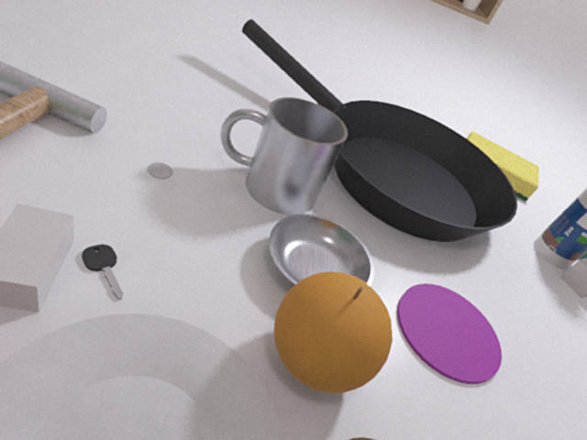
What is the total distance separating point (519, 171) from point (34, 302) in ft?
1.971

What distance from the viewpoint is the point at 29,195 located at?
1.149ft

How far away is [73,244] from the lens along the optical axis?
0.331m

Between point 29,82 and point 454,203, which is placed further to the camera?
point 454,203

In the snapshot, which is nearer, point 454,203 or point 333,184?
point 333,184

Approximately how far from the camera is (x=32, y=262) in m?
0.279

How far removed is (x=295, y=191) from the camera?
41.5 cm

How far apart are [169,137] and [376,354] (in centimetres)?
31.4

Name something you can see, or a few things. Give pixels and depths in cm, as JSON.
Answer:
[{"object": "key", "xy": [103, 264], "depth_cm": 32.3}, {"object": "coaster", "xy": [448, 334], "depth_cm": 38.4}, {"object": "bowl", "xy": [317, 248], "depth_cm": 40.8}, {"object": "coin", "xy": [160, 170], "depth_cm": 41.8}]

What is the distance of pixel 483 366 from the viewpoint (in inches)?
14.58

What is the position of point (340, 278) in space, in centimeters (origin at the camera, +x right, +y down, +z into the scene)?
(3.1, 3.8, 29.3)

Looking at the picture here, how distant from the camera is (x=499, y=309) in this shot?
0.437m

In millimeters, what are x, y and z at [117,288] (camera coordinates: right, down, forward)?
(-124, 48, 313)

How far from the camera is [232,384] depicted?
0.918 feet

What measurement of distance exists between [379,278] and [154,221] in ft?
0.680

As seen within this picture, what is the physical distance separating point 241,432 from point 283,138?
0.761 ft

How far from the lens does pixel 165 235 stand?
36.6 cm

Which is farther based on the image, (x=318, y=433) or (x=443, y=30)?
(x=443, y=30)
